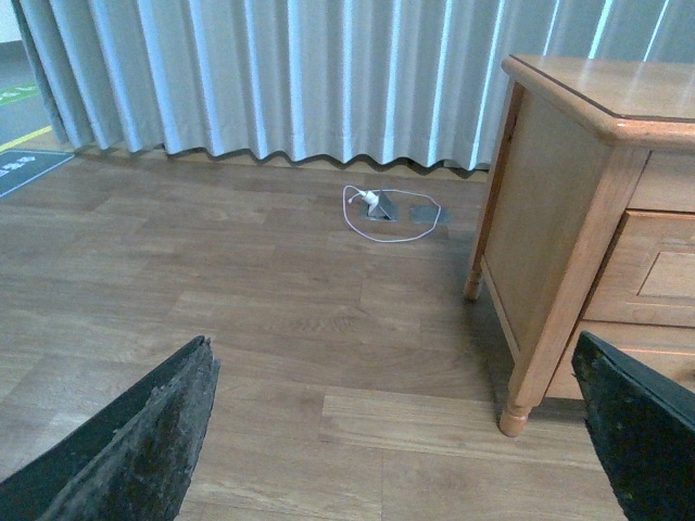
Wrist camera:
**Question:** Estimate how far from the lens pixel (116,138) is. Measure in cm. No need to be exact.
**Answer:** 175 cm.

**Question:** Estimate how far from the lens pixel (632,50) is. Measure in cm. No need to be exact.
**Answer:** 139 cm.

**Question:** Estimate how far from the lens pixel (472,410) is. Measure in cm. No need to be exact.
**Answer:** 75 cm.

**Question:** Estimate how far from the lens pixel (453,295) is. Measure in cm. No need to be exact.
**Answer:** 104 cm.

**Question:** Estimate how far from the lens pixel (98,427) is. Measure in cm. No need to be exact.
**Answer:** 7 cm.

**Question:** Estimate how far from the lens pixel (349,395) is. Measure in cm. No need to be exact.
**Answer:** 78 cm.

